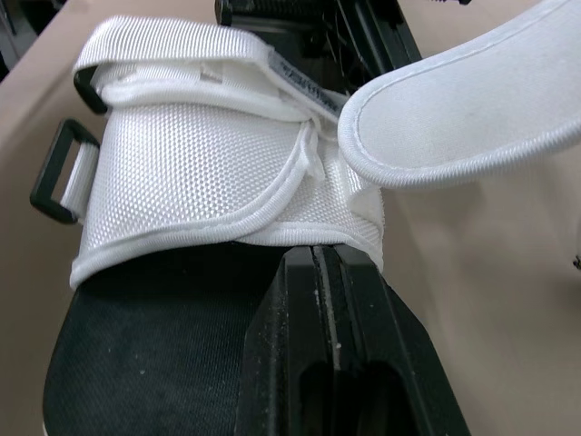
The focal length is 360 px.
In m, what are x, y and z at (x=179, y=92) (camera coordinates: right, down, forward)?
(-0.034, -0.038, 0.105)

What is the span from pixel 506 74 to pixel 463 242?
0.078m

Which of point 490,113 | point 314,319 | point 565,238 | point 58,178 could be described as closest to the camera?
point 314,319

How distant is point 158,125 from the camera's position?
0.105m

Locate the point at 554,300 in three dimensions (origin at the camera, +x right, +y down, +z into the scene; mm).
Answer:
(97, 30, 130)

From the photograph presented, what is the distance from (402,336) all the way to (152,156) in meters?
0.081

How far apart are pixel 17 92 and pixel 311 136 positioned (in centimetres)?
21.8

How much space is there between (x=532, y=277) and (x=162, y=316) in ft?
0.440

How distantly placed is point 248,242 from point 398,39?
8.8 centimetres

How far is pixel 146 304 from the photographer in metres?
0.094

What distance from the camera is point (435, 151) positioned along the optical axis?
87mm

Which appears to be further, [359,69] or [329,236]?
[359,69]

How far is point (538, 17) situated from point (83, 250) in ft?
0.443

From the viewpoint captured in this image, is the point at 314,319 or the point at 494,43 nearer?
the point at 314,319

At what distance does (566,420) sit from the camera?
0.340ft

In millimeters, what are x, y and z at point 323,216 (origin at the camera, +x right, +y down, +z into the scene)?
(9, -1, 101)

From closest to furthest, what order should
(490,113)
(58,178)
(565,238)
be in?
(490,113), (58,178), (565,238)

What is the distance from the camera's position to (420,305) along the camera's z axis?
128mm

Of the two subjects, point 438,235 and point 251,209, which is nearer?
point 251,209

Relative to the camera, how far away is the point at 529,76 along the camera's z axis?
8.3cm

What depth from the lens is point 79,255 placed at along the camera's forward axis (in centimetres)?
10.1

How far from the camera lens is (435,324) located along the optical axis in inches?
4.86

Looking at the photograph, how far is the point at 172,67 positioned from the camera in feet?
0.348
